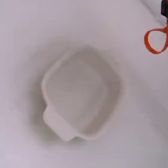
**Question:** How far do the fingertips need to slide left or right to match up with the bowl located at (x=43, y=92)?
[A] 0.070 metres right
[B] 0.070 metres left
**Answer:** B

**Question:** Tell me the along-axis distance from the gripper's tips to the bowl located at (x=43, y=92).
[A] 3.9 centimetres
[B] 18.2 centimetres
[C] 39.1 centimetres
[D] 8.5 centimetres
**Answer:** B

